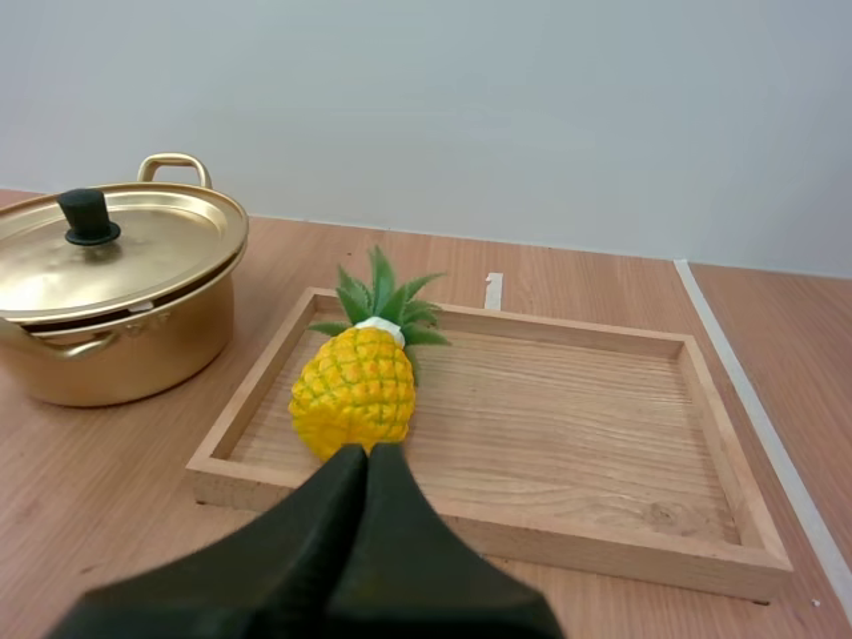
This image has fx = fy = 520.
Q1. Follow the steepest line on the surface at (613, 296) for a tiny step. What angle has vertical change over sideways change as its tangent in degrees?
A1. 0 degrees

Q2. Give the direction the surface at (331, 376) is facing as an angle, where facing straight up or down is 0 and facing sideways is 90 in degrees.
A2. 23 degrees

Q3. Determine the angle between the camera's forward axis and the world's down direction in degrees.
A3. 55 degrees

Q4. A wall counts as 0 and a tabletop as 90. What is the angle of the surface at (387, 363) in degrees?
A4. 53 degrees

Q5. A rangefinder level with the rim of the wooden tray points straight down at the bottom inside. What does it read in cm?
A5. 1.7 centimetres

